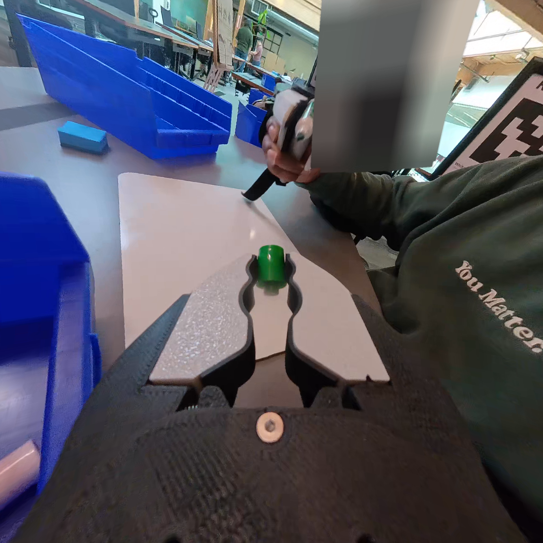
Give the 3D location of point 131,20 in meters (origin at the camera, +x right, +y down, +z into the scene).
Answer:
(-1.484, -2.652, 2.408)

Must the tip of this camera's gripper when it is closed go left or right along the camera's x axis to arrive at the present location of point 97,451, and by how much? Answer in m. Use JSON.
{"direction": "left", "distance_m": 0.037}

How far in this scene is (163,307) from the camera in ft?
0.674

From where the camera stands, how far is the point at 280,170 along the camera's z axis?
31.0 centimetres

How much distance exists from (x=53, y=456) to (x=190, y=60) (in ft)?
18.753

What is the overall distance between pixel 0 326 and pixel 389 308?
1.237 feet

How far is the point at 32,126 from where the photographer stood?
13.32 inches

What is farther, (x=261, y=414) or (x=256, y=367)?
(x=256, y=367)

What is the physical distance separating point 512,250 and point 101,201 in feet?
1.578

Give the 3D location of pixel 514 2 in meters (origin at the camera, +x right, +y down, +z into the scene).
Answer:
(3.572, -3.955, 3.348)

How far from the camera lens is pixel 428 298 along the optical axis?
0.929ft

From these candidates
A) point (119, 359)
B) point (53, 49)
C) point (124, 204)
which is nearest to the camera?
point (119, 359)

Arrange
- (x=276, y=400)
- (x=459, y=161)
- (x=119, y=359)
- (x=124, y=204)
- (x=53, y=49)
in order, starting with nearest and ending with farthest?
(x=119, y=359)
(x=276, y=400)
(x=124, y=204)
(x=53, y=49)
(x=459, y=161)

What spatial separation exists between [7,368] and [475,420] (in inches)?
13.69

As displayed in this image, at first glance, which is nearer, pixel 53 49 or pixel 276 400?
pixel 276 400

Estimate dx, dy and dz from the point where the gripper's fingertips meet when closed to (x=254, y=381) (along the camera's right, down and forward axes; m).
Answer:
(-0.013, 0.100, 0.044)

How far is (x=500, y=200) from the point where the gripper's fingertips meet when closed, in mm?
336

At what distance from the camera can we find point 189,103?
522 millimetres

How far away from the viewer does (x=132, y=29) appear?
2445mm

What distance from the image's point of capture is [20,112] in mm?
356

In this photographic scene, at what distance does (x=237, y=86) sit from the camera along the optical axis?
8.006ft

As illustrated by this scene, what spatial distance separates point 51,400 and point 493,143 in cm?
97.6

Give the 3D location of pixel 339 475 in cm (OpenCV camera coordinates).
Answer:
(1.3, 3.9, 4.3)

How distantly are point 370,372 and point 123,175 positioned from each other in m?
0.399

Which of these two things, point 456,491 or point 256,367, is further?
point 256,367

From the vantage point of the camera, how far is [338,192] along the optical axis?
0.412 meters

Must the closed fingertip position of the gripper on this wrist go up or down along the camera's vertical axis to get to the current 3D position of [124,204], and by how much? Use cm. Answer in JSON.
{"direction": "up", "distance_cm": 7.6}
